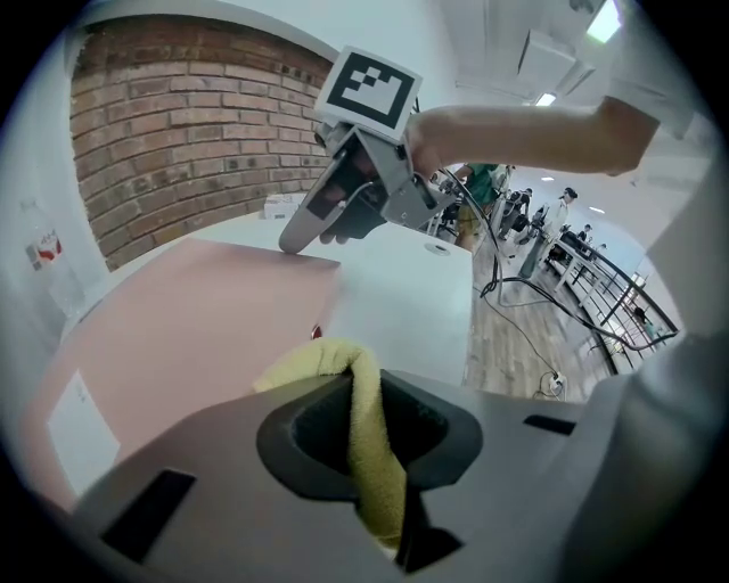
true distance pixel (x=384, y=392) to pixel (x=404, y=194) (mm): 156
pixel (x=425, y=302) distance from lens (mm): 238
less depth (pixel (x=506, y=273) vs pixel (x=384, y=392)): pixel (x=384, y=392)
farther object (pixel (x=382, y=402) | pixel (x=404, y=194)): pixel (x=404, y=194)
